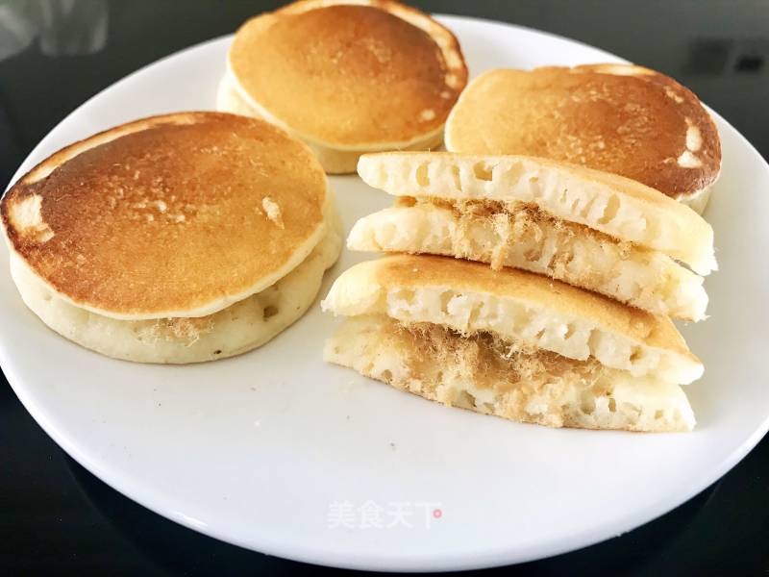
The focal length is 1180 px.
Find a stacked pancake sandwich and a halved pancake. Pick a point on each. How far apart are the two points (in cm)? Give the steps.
Stacked pancake sandwich: pixel (509, 344), depth ~ 30.6 cm
Halved pancake: pixel (515, 313), depth ~ 29.5 cm
Offset across the image ~ 0.8 cm
Depth offset = 30.6 - 29.5 = 1.1 cm
Total distance = sqrt(offset across the image**2 + depth offset**2) = sqrt(0.8**2 + 1.1**2) = 1.4 cm
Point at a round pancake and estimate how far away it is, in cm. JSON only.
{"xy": [186, 332], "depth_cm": 30.7}
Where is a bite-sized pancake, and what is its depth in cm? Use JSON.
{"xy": [594, 123], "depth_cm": 35.5}
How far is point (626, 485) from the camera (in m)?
0.28
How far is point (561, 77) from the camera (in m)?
0.38
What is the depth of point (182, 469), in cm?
28.2
